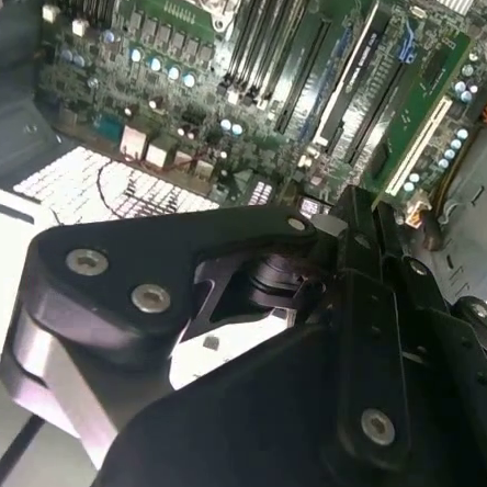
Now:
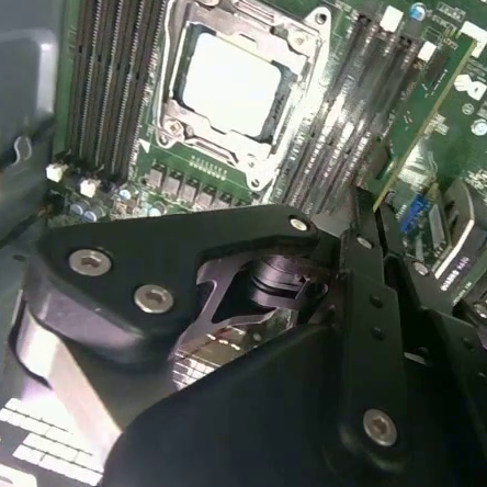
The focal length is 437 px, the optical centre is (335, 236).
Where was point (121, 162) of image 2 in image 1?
[106, 7]
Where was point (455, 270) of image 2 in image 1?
[368, 46]
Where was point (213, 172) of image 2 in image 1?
[184, 16]
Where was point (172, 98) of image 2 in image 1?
out of view
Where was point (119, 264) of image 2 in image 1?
on the gripper
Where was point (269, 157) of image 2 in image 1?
out of view
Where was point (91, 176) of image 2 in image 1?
[81, 17]
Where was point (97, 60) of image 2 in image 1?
out of view
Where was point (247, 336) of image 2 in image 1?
[215, 172]
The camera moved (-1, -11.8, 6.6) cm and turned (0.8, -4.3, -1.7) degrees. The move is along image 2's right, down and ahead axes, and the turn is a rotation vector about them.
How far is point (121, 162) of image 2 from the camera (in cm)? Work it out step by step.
In image 1: (106, 7)
Lens distortion: small
Without the rotation = (106, 7) rotated by (-0.8, 4.3, 1.7) degrees = (154, 17)
Shift in y = 17 - 162 = -145 px
Pixels from centre = 17 - 236 = -219 px
Depth = (focal length × move down - pixels from centre × move ahead) / shift = (437 × (-11.8) - (-219) × 6.6) / (-145) = (-5156.6 - (-1445.4)) / (-145) = -3711.2 / (-145) = 25.6 cm
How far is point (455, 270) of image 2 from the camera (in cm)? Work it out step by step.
In image 1: (368, 46)
Lens distortion: small
Without the rotation = (368, 46) rotated by (-0.8, 4.3, 1.7) degrees = (407, 53)
Shift in y = 53 - 270 = -217 px
Pixels from centre = 53 - 236 = -183 px
Depth = (focal length × move down - pixels from centre × move ahead) / shift = (437 × (-11.8) - (-183) × 6.6) / (-217) = (-5156.6 - (-1207.8)) / (-217) = -3948.8 / (-217) = 18.2 cm
